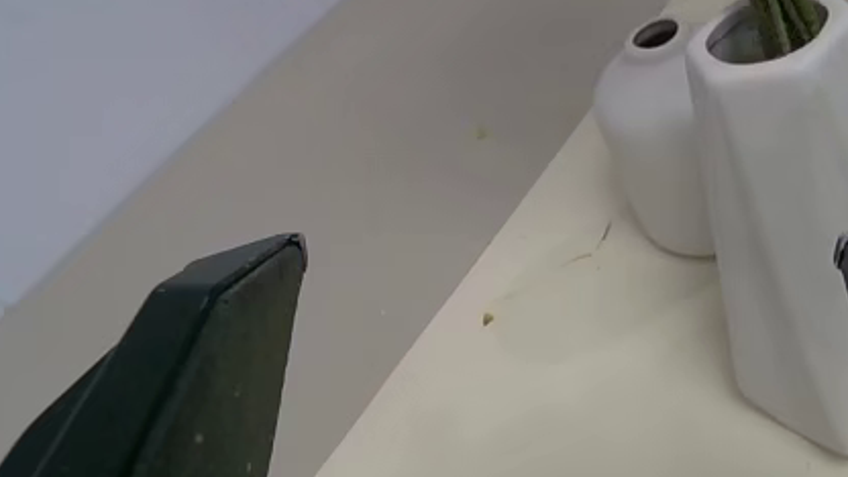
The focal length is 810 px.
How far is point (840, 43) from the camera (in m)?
0.18
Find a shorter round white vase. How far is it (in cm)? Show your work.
Position in the image: (655, 131)
Edges: (639, 27), (658, 246)
Size in pixels = sqrt((658 - 639)**2 + (246 - 27)**2) = 220 px
True size ~ 9.1 cm
Depth = focal length * true size / size in pixels = 810 * 9.1 / 220 = 33.5 cm
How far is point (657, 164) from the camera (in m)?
0.31
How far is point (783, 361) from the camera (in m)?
0.23
